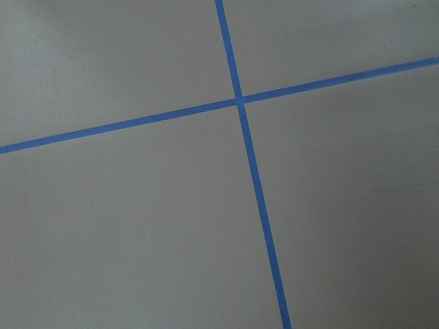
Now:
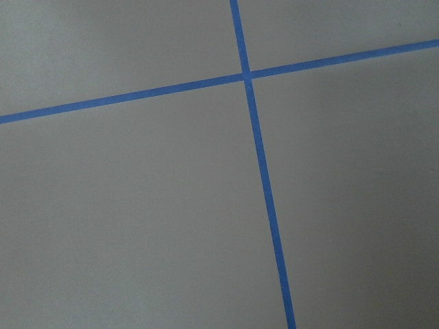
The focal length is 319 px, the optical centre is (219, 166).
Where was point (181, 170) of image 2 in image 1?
[179, 192]
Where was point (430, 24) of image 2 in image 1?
[413, 46]
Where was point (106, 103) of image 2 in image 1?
[107, 130]
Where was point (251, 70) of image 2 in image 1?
[243, 95]
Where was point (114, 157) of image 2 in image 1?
[115, 181]
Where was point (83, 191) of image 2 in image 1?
[86, 215]
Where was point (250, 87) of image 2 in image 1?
[242, 111]
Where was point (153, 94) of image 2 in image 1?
[151, 120]
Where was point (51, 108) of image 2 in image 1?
[55, 137]
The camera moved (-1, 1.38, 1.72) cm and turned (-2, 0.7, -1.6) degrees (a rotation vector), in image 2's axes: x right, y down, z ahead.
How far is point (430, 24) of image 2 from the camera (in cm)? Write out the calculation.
Same point in image 1: (413, 46)
Lens distortion: small
Corrected for the turn = (413, 46) rotated by (2, -0.7, 1.6) degrees = (414, 40)
Parallax in x = 414 - 430 = -16 px
Pixels from centre = 414 - 219 = 195 px
Depth = (focal length * move right - pixels from centre * move ahead) / parallax = (319 * (-1) - 195 * 1.72) / (-16) = (-319 - 335.4) / (-16) = -654.4 / (-16) = 40.9 cm
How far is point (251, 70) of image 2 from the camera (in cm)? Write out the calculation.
Same point in image 1: (243, 95)
Lens distortion: small
Corrected for the turn = (243, 95) rotated by (2, -0.7, 1.6) degrees = (241, 84)
Parallax in y = 84 - 70 = 14 px
Pixels from centre = 84 - 166 = -82 px
Depth = (focal length * move down - pixels from centre * move ahead) / parallax = (319 * 1.38 - (-82) * 1.72) / 14 = (440.22 - (-141.04)) / 14 = 581.26 / 14 = 41.5 cm
